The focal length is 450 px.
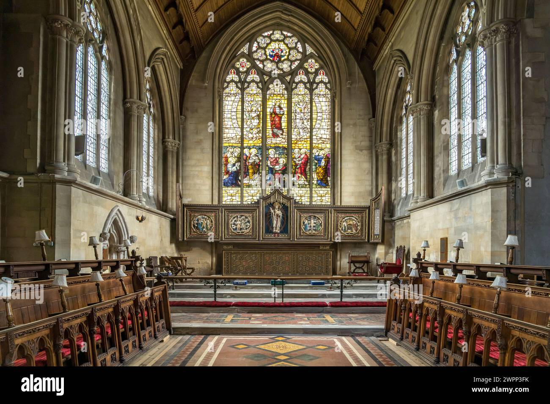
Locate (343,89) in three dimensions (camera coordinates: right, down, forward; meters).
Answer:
(3.33, -5.48, 21.94)

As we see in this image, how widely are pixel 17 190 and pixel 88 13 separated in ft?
20.1

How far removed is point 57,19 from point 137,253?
7659mm

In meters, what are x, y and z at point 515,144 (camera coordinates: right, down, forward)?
(5.54, -1.34, 10.45)

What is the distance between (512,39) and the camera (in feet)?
35.0

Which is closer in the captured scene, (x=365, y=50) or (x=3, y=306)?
(x=3, y=306)

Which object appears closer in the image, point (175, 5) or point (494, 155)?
point (494, 155)

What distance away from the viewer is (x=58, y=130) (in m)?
10.6

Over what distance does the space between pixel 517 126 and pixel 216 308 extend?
8.26 meters

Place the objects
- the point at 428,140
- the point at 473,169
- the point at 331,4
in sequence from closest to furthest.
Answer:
the point at 473,169 < the point at 428,140 < the point at 331,4

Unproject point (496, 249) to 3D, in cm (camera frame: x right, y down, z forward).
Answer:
(502, 108, 1028)

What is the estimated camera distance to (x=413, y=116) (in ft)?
53.9

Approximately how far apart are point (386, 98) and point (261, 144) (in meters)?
6.23

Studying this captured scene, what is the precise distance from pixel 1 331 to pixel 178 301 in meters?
7.79

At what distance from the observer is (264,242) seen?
19.5 metres

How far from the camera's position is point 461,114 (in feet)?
46.0

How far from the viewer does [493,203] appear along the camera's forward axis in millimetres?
10359

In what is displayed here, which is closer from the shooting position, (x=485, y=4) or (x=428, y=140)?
(x=485, y=4)

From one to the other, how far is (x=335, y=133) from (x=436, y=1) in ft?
26.8

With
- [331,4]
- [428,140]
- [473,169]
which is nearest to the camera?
[473,169]

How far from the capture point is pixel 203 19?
65.8 feet

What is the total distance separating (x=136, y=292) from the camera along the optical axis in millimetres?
7184

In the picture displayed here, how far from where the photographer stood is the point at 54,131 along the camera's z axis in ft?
34.5
